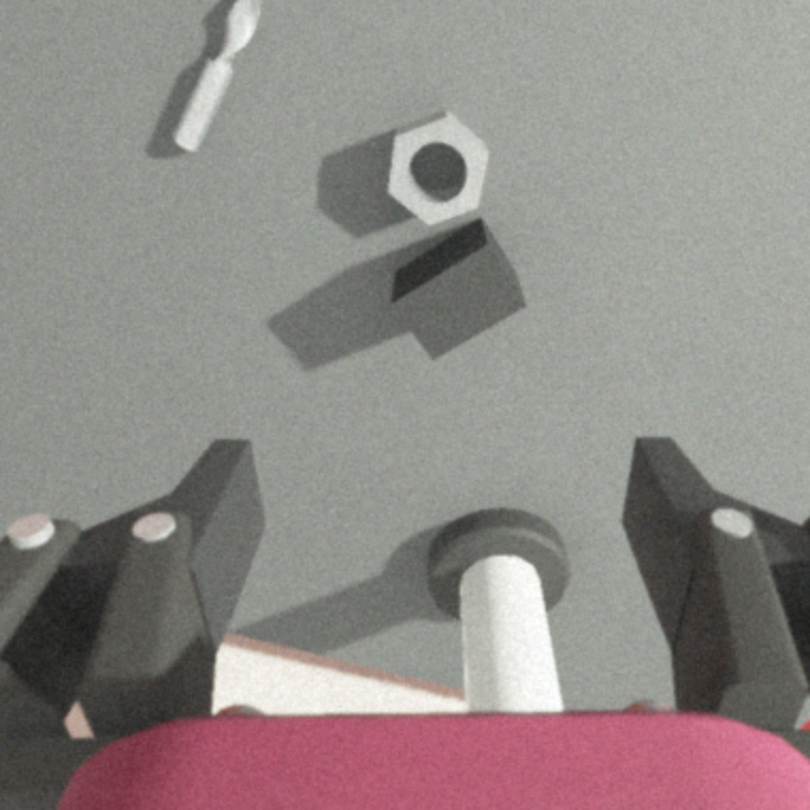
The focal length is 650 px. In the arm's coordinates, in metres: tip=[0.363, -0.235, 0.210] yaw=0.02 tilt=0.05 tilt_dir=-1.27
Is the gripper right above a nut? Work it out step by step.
Nut: at (448, 197)
Where the gripper would land: (435, 169)
Offset right in the picture ≈ 0.006 m
Offset up in the picture ≈ -0.009 m
Picture right, in the arm's axes = (cos(yaw), sin(yaw)) = (cos(0.02), sin(0.02)) = (1.000, 0.020)
Picture up, in the arm's axes = (-sin(yaw), cos(yaw)) = (-0.020, 1.000)
Move = offset right × picture right + offset up × picture up = 0.006 × (1.000, 0.020) + (-0.009) × (-0.020, 1.000) = (0.006, -0.009) m
New position = tip + move = (0.363, -0.235) + (0.006, -0.009) = (0.369, -0.244) m
Length of the move = √(0.006² + (-0.009)²) = 0.011 m
Lined up (within 0.02 m)? 0.011 < 0.02, so yes
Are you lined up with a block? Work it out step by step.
Block: at (457, 290)
Where the gripper would land: (435, 169)
Offset right in the picture ≈ 0.009 m
Offset up in the picture ≈ -0.042 m
Picture right, in the arm's axes = (cos(yaw), sin(yaw)) = (cos(0.02), sin(0.02)) = (1.000, 0.020)
Picture up, in the arm's axes = (-sin(yaw), cos(yaw)) = (-0.020, 1.000)
Move = offset right × picture right + offset up × picture up = 0.009 × (1.000, 0.020) + (-0.042) × (-0.020, 1.000) = (0.010, -0.042) m
New position = tip + move = (0.363, -0.235) + (0.010, -0.042) = (0.373, -0.277) m
Length of the move = √(0.010² + (-0.042)²) = 0.043 m
Lined up (within 0.02 m)? 0.043 ≥ 0.02, so no
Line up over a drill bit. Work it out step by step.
Drill bit: at (218, 73)
Where the gripper would land: (435, 169)
Offset right in the picture ≈ -0.085 m
Offset up in the picture ≈ 0.040 m
Picture right, in the arm's axes = (cos(yaw), sin(yaw)) = (cos(0.02), sin(0.02)) = (1.000, 0.020)
Picture up, in the arm's axes = (-sin(yaw), cos(yaw)) = (-0.020, 1.000)
Move = offset right × picture right + offset up × picture up = -0.085 × (1.000, 0.020) + 0.040 × (-0.020, 1.000) = (-0.086, 0.038) m
New position = tip + move = (0.363, -0.235) + (-0.086, 0.038) = (0.277, -0.197) m
Length of the move = √((-0.086)² + 0.038²) = 0.094 m
Lined up to begin with (within 0.02 m)? 0.094 ≥ 0.02, so no
